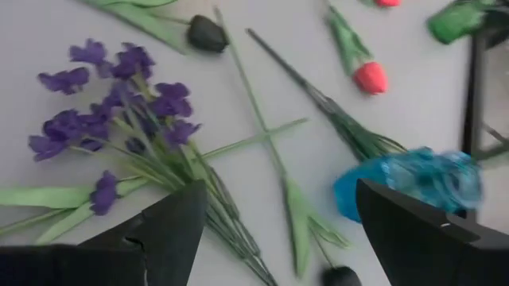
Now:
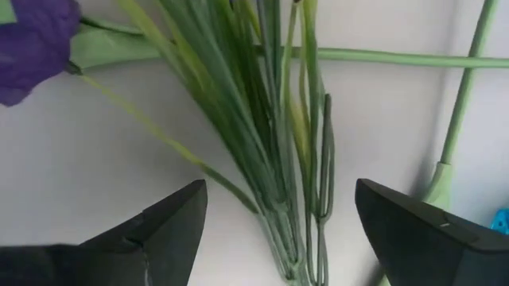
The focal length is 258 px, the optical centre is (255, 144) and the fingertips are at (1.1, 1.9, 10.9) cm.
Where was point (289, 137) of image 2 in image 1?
[207, 190]
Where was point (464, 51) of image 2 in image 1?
[261, 131]
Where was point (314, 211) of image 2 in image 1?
[234, 217]
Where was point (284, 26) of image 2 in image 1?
[186, 153]
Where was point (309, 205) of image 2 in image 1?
[230, 215]
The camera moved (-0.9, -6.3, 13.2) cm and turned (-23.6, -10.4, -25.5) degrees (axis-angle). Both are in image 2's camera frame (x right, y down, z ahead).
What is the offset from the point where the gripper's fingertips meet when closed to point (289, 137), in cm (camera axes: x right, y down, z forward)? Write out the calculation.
Match in image 1: (207, 190)
Lens distortion: small
Without the rotation = (207, 190) rotated by (23.6, 10.4, 25.5) degrees = (262, 70)
Parallax in y = 70 - 137 = -67 px
Pixels from centre = 70 - 144 = -74 px
Depth = (focal length * move down - pixels from centre * move ahead) / parallax = (258 * (-6.3) - (-74) * 13.2) / (-67) = (-1625.4 - (-976.8)) / (-67) = -648.6 / (-67) = 9.7 cm
Right of the camera = (x - centre x) * depth / focal length = (289 - 255) * 9.7 / 258 = 1.3 cm
Down from the camera = (y - centre y) * depth / focal length = (137 - 144) * 9.7 / 258 = -0.3 cm
Offset = (right, down, depth) - fingertips = (1.3, -0.3, 9.7) - (1.1, 1.9, 10.9) = (0.2, -2.2, -1.2) cm
Is that point where the fingertips would close? no
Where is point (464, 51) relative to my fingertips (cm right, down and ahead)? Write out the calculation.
Match in image 1: (261, 131)
Lens distortion: small
Without the rotation = (261, 131) rotated by (23.6, 10.4, 25.5) degrees = (343, 33)
Parallax in x = 343 - 464 = -121 px
Pixels from centre = 343 - 255 = 88 px
Depth = (focal length * move right - pixels from centre * move ahead) / parallax = (258 * (-0.9) - 88 * 13.2) / (-121) = (-232.2 - 1161.6) / (-121) = -1393.8 / (-121) = 11.5 cm
Right of the camera: about 9.5 cm
Down from the camera: about -4.2 cm
Offset = (right, down, depth) - fingertips = (9.5, -4.2, 11.5) - (1.1, 1.9, 10.9) = (8.4, -6.1, 0.6) cm
Is that point where the fingertips would close? no
